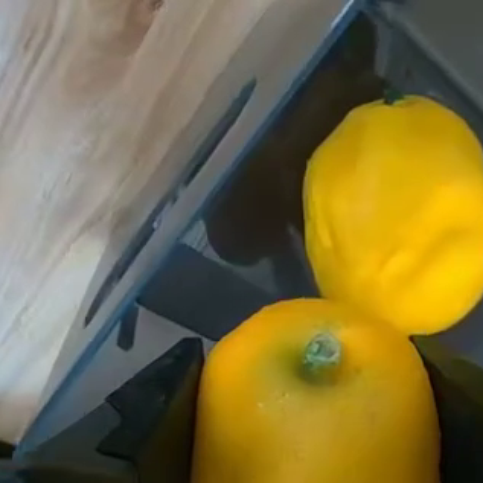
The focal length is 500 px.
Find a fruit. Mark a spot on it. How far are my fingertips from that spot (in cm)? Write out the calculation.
Where the fingertips would meet: at (305, 364), depth ≈ 11.0 cm
Fruit: at (314, 462), depth ≈ 7.5 cm
Forward = object depth − fingertip depth = 7.5 − 11.0 = -3.5 cm
Right of the fingertips ≈ -0.2 cm
Down from the fingertips ≈ 0.9 cm
Total distance = √(forward² + right² + down²) = √((-3.5)² + (-0.2)² + 0.9²) = 3.6 cm
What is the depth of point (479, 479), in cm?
7.0
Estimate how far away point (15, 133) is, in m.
0.141
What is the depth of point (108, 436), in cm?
6.3
